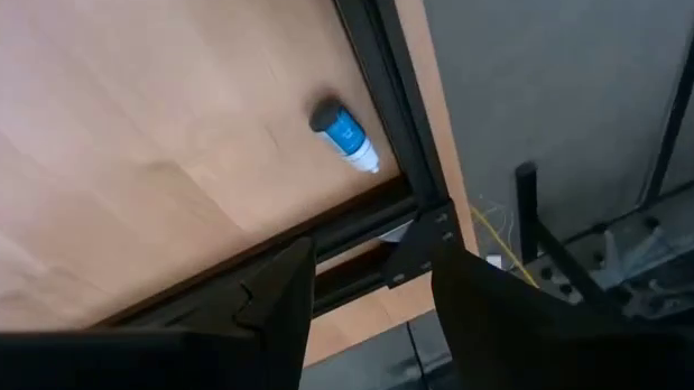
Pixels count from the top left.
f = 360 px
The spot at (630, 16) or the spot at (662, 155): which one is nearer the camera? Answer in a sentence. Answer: The spot at (630, 16) sits closer.
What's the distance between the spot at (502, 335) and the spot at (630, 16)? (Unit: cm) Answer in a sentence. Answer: It comes to 156.7 centimeters.
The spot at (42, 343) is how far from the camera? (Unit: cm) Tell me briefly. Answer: Depth: 3.4 centimeters.
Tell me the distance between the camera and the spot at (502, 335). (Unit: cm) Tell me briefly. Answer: Close to 6.9 centimeters.
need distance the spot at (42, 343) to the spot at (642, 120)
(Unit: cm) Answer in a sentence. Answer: It's about 201.5 centimeters.
